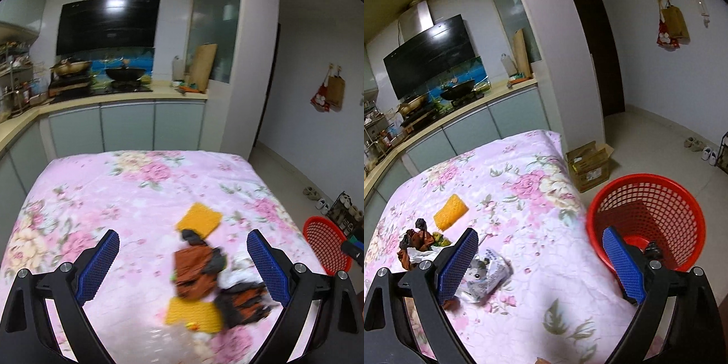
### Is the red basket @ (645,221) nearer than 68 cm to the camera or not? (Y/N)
Y

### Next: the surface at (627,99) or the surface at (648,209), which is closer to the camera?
the surface at (648,209)

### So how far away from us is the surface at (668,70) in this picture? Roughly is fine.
119 cm

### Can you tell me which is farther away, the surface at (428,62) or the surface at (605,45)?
the surface at (605,45)

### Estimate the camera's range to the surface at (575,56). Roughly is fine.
83 cm

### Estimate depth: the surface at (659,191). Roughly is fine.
29 cm

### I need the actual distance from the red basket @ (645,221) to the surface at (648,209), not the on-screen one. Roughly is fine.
4 cm

